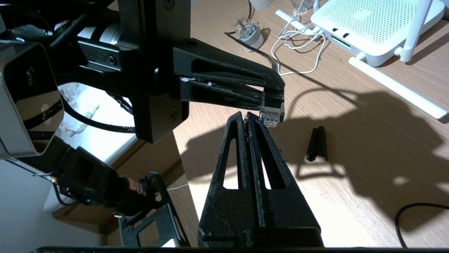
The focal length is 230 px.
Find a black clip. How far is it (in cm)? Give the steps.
Location: (317, 143)
Edge pixels: (314, 128), (316, 157)
Size in the image = √((316 - 314)² + (157 - 128)²) = 29 px
True size ≈ 4.9 cm
Distance from the camera = focal length · true size / size in the image = 230 · 4.9 / 29 = 38.9 cm
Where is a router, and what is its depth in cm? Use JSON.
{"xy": [375, 32], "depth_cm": 35.3}
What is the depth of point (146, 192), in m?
0.576
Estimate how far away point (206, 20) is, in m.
0.854
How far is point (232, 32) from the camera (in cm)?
69.1
